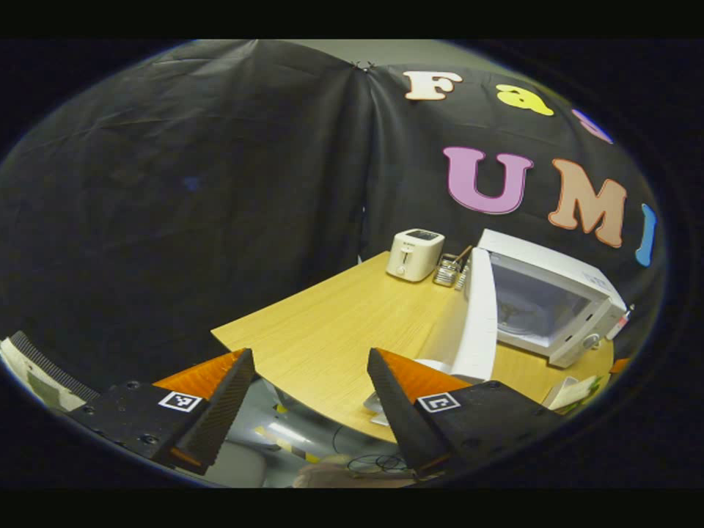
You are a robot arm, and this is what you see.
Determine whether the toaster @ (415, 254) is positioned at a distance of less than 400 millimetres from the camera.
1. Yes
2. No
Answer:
2
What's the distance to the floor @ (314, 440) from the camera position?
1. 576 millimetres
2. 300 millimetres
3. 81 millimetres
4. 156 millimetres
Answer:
1
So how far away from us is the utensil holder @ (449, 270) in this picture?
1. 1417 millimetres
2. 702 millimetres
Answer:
2
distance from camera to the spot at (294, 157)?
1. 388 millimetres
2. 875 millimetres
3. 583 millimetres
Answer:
3
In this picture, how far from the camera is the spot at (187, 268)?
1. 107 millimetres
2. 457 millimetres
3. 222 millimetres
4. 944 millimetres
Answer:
2
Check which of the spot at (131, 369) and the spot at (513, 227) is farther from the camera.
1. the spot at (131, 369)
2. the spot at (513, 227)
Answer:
2
